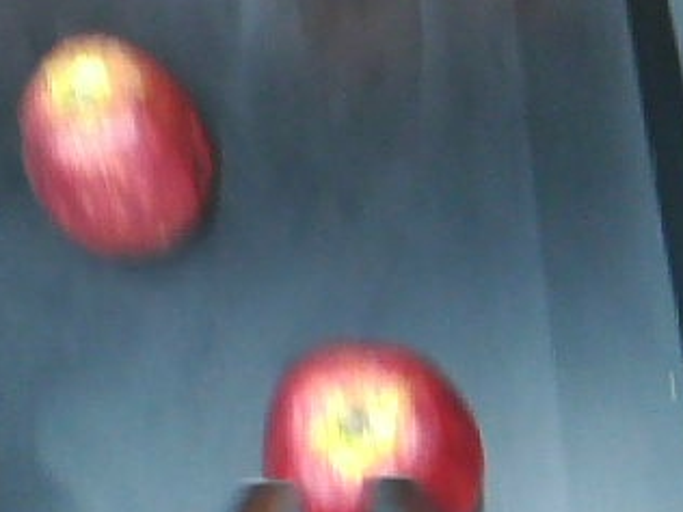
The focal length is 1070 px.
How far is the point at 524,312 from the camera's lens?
1.321 ft

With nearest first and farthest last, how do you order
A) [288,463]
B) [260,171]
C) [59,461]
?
1. [288,463]
2. [59,461]
3. [260,171]

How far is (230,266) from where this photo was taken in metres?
0.433

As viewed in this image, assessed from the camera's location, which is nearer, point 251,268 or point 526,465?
point 526,465

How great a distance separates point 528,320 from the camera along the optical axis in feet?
1.315

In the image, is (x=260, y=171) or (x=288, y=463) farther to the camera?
(x=260, y=171)

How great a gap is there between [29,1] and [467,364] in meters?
0.276

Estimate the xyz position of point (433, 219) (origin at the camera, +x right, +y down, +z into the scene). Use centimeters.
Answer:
(3.7, -1.4, 42.5)

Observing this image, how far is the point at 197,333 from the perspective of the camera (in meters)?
0.423

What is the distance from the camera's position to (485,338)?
401mm

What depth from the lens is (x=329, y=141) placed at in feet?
1.473

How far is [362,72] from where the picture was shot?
0.460 meters

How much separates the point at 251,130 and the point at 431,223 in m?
0.091

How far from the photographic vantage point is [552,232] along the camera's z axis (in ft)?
1.357

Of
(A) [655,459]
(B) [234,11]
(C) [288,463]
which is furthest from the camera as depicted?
(B) [234,11]

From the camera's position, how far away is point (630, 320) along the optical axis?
1.293 feet

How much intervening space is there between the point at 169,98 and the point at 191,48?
0.301 feet

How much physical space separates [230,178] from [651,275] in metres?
0.174

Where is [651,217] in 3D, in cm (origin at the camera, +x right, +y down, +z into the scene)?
(11.8, -1.5, 40.9)

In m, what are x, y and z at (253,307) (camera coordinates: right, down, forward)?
(-0.034, 0.021, 0.423)

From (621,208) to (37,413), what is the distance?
0.240 m

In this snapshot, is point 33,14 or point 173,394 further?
point 33,14

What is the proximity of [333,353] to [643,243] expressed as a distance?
0.140 meters
